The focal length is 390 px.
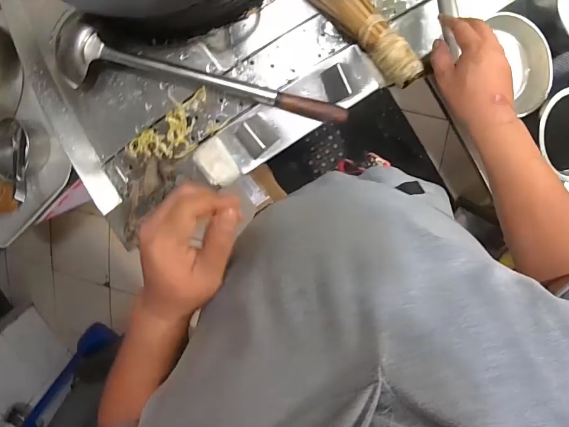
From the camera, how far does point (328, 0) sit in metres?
0.51

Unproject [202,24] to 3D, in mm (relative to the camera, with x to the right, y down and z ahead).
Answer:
(-147, -306, 583)

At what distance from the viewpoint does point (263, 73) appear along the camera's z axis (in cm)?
60.3

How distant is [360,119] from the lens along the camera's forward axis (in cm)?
132.5

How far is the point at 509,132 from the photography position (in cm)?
34.1

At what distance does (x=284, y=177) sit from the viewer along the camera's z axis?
1.36m

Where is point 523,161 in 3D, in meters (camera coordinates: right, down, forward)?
(0.233, -0.045, 0.328)

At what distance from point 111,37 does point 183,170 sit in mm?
274

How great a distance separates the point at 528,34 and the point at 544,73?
2.94 inches

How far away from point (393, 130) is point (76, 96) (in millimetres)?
1053

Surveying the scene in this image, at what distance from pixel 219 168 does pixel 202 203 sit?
31.4 centimetres

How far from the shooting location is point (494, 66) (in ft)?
1.11

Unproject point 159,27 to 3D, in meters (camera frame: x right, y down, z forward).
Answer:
(-0.223, -0.301, 0.578)

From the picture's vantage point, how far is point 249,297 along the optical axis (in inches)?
11.70

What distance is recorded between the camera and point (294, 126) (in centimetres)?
57.0

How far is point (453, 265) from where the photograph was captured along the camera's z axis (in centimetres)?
25.7
